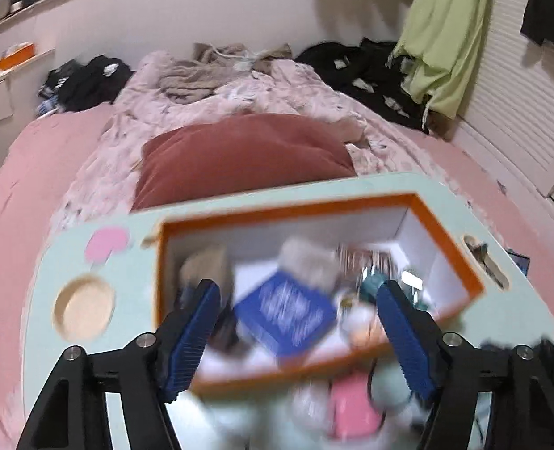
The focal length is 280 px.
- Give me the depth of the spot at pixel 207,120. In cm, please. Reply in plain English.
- Looks like 48.7 cm.
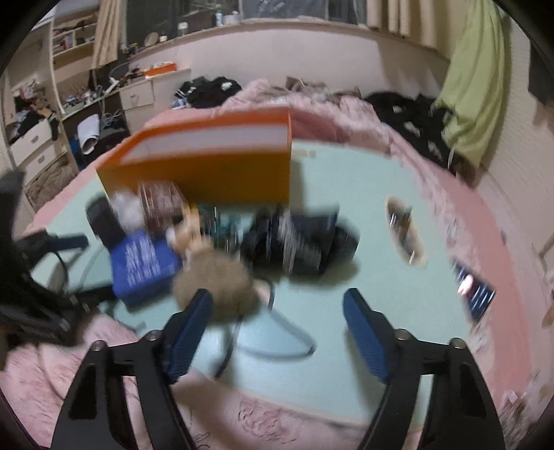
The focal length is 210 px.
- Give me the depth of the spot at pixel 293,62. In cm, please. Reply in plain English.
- Looks like 98.5 cm.
